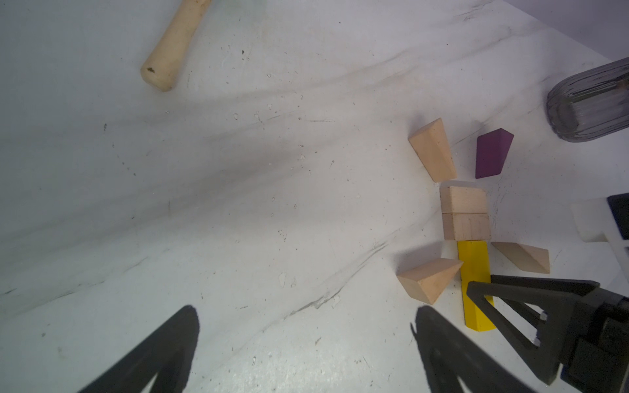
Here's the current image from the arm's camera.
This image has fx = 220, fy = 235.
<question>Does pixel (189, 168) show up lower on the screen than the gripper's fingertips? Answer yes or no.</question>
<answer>no</answer>
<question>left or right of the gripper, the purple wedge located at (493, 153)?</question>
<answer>right</answer>
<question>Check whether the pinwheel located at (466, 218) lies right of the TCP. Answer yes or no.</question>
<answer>yes</answer>
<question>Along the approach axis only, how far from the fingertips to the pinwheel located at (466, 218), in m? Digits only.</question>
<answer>0.154</answer>
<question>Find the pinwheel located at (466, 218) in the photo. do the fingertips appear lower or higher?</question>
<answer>lower</answer>
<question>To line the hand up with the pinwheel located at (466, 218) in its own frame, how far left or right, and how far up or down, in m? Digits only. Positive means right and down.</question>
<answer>[0.181, 0.052]</answer>
